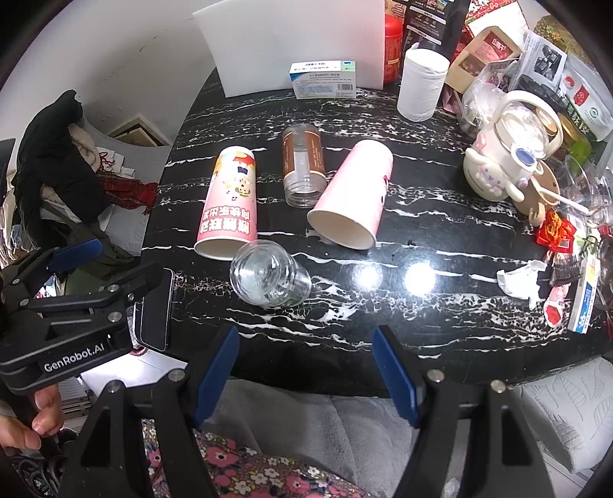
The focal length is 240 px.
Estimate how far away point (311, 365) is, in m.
0.307
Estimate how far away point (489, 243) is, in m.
0.288
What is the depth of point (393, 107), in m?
0.359
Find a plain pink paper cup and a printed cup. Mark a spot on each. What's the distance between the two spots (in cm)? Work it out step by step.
Plain pink paper cup: at (345, 215), depth ≈ 24.3 cm
Printed cup: at (228, 218), depth ≈ 27.9 cm
Difference in the image plane ≈ 13.8 cm
Depth difference = 27.9 − 24.3 = 3.6 cm
Distance = √(difference in the image plane² + depth difference²) = √(13.8² + 3.6²) = 14.3 cm
